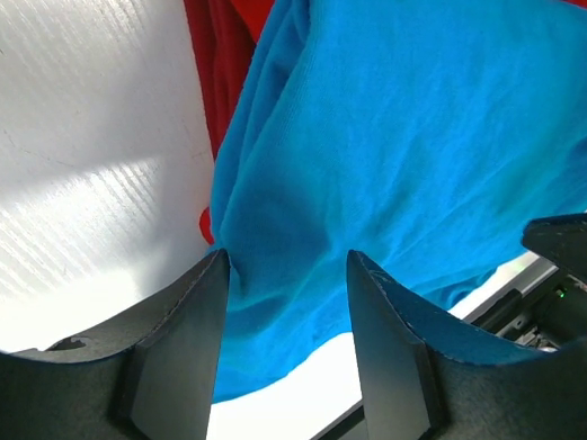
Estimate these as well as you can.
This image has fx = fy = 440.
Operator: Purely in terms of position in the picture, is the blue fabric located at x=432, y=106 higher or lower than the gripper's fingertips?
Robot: The blue fabric located at x=432, y=106 is higher in the picture.
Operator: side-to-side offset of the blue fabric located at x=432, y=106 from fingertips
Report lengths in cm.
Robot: That's 4.8 cm right.
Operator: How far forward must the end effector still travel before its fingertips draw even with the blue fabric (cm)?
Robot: The blue fabric: 3.0 cm.
